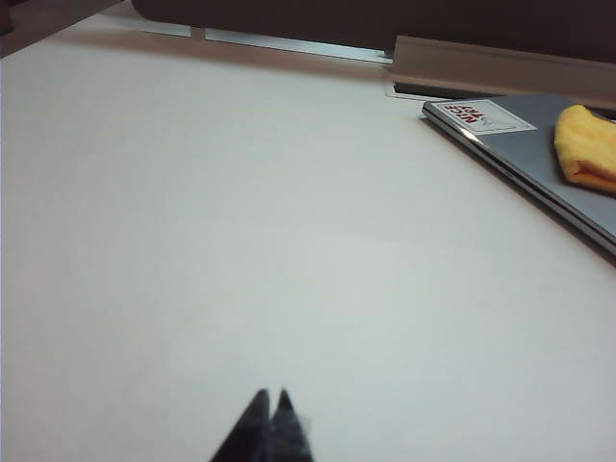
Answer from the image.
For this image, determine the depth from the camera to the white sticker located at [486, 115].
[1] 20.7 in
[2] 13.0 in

1

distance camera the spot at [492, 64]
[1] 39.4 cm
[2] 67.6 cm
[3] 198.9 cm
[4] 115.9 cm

2

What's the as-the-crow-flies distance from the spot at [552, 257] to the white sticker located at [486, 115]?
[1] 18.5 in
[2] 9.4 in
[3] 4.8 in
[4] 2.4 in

2

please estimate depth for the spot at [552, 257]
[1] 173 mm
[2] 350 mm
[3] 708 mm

2

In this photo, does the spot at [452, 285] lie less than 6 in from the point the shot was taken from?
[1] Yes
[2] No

2

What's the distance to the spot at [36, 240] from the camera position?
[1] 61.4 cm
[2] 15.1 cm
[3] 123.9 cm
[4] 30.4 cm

4

